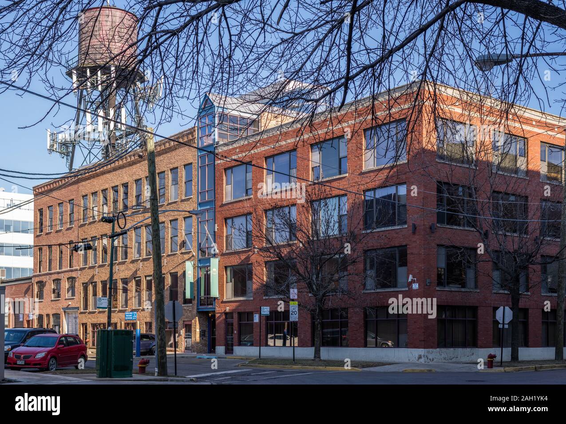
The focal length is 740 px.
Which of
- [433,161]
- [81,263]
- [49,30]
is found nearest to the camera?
[49,30]

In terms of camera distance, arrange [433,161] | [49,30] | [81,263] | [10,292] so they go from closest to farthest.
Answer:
[49,30], [433,161], [81,263], [10,292]

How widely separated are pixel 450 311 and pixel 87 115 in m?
25.6

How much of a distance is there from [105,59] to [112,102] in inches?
79.5

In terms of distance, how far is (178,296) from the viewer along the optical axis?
51454 mm

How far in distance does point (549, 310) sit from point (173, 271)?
25113mm

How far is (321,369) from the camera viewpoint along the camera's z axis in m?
33.2

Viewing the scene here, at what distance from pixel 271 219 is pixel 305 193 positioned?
2.30 m

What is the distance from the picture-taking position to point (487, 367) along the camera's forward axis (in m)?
33.2

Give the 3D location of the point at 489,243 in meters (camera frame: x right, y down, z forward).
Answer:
(10.59, 1.61, 38.12)

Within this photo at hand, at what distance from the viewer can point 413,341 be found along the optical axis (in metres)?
36.1

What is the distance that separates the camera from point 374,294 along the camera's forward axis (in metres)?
38.4

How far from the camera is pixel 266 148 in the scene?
149 feet

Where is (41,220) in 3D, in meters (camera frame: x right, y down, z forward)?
(-23.09, 0.83, 70.83)

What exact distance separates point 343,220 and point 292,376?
14404 millimetres

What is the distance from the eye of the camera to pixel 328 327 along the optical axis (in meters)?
41.2

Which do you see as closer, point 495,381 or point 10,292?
point 495,381

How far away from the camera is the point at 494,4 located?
311 inches

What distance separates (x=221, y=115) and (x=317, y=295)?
29.0m

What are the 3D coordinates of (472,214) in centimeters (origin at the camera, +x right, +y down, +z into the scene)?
(950, 12, 3733)

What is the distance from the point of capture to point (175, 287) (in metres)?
52.2

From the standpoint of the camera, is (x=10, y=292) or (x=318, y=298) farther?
(x=10, y=292)

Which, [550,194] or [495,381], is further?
[550,194]
